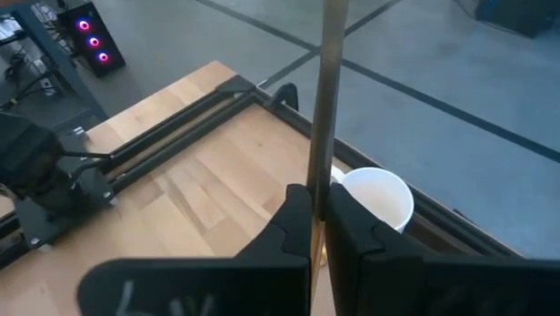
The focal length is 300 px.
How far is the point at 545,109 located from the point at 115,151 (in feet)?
7.216

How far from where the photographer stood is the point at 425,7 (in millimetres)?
2673

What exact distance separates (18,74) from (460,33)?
341.6 centimetres

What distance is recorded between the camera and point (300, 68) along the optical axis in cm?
226.9

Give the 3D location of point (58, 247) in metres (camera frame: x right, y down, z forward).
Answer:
(-0.325, 0.131, 0.427)

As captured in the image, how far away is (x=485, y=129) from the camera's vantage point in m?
1.629

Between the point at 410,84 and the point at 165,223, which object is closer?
the point at 165,223

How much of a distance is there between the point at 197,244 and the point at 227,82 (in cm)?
35.6

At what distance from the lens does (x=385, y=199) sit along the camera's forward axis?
1.133ft

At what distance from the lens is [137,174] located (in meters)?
0.496

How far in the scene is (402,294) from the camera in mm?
40

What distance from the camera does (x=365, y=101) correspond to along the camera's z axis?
1906 mm

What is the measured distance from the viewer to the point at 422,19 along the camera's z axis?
2.535 meters

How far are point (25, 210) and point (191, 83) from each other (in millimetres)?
377

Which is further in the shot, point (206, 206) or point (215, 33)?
point (215, 33)

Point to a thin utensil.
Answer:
(323, 95)

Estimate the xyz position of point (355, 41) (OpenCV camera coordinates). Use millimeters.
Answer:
(627, -974, 2427)

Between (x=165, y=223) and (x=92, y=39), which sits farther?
(x=92, y=39)
